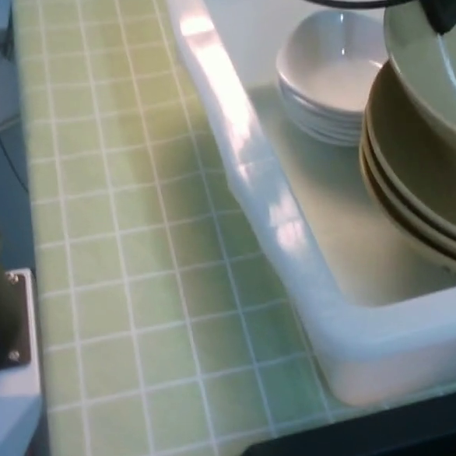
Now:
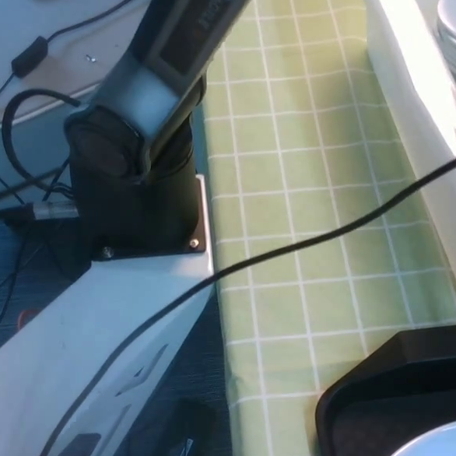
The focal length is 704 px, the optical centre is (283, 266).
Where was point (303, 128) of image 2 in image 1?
[144, 204]
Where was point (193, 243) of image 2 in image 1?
[13, 355]
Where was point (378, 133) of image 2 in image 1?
[228, 202]
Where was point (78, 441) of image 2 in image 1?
out of view
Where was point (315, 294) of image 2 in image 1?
[159, 403]
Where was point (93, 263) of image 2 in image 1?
out of view
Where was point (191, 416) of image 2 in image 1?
out of view
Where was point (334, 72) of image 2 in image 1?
[179, 136]
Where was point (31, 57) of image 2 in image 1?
out of view
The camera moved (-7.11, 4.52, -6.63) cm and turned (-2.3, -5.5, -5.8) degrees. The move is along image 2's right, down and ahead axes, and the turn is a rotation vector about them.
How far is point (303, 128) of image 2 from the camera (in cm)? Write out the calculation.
In image 1: (144, 204)
Lens distortion: small
Corrected for the turn = (144, 204) rotated by (2.3, 5.5, 5.8) degrees = (221, 166)
Shift in x = 221 - 303 = -82 px
Pixels from centre = 221 - 283 = -62 px
Depth = (focal length × move right - pixels from centre × move ahead) / shift = (704 × (-7.11) - (-62) × (-6.63)) / (-82) = (-5005.44 - 411.06) / (-82) = -5416.5 / (-82) = 66.1 cm
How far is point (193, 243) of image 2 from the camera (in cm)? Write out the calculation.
In image 1: (13, 355)
Lens distortion: small
Corrected for the turn = (13, 355) rotated by (2.3, 5.5, 5.8) degrees = (83, 301)
Shift in x = 83 - 193 = -110 px
Pixels from centre = 83 - 283 = -200 px
Depth = (focal length × move right - pixels from centre × move ahead) / shift = (704 × (-7.11) - (-200) × (-6.63)) / (-110) = (-5005.44 - 1326) / (-110) = -6331.44 / (-110) = 57.6 cm
